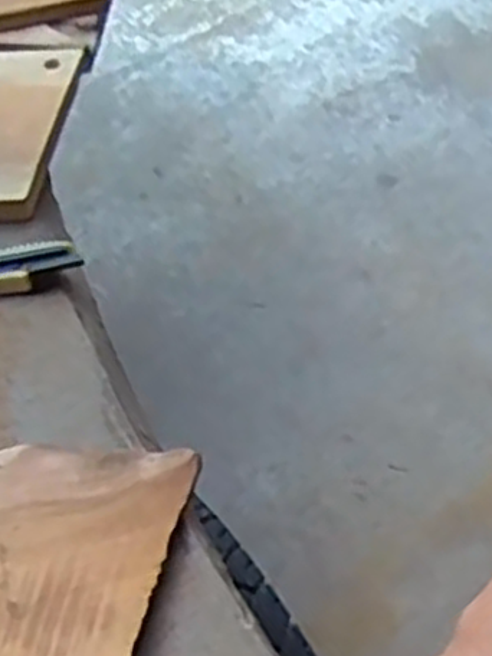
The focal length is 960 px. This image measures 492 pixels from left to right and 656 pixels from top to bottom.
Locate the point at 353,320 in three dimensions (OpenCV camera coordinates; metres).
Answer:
(0.158, -0.009, 1.472)

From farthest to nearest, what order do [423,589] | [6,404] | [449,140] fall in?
[449,140] > [423,589] > [6,404]

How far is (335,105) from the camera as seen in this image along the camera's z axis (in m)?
1.770

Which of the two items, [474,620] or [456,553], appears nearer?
[474,620]

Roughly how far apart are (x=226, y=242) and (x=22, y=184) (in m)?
0.906

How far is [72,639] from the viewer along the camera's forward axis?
458mm

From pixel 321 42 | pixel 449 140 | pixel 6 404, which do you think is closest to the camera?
pixel 6 404

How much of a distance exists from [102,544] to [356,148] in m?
1.299

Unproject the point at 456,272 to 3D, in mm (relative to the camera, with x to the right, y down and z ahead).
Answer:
(313, -78, 1506)

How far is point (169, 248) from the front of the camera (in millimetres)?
1548

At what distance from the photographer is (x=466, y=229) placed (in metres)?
1.556

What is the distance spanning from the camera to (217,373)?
1.398 m

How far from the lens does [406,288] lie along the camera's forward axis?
4.838 ft

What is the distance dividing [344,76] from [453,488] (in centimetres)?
84.2

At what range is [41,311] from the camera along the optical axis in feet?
2.064

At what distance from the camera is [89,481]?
523 millimetres

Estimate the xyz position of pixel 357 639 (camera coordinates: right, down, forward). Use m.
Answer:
(0.139, 0.386, 1.178)

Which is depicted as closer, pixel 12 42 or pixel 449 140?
pixel 12 42

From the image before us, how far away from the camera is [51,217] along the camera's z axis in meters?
0.691

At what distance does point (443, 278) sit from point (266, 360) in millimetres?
297

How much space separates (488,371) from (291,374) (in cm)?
27.4

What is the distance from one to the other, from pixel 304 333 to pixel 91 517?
974 millimetres

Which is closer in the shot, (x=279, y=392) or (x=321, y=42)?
(x=279, y=392)
